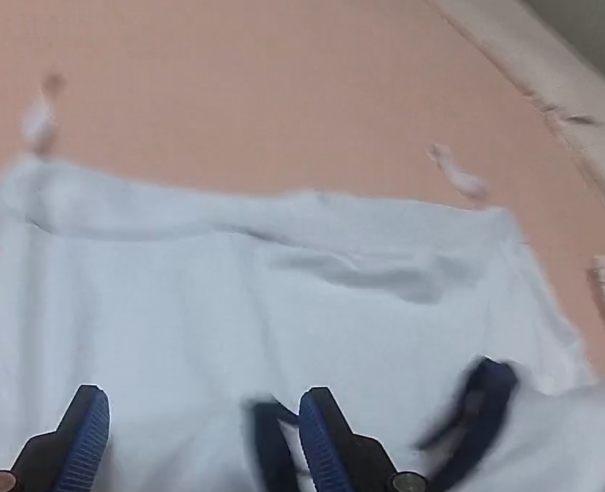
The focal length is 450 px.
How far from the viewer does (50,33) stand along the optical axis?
0.295 m

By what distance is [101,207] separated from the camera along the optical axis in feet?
0.697

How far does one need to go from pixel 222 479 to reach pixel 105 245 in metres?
0.121

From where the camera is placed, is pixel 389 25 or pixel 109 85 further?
pixel 389 25

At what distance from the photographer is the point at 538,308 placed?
0.308m

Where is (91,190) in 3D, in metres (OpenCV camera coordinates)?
(-0.109, -0.031, 0.217)

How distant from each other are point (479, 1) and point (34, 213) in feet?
3.262

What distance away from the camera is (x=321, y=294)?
23.4 centimetres

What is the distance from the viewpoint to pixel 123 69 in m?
0.294

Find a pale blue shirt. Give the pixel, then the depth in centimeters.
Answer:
(245,305), 21.2 centimeters

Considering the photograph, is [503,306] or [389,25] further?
[389,25]

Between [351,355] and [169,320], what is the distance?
0.090 meters

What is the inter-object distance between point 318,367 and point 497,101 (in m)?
0.501

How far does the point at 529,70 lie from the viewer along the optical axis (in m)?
0.690

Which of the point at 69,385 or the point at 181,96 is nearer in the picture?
the point at 69,385

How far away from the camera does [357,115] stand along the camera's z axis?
14.33 inches

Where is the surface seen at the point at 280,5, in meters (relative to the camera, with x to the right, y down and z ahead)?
(-0.013, -0.280, 0.474)

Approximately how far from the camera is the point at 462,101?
490 mm
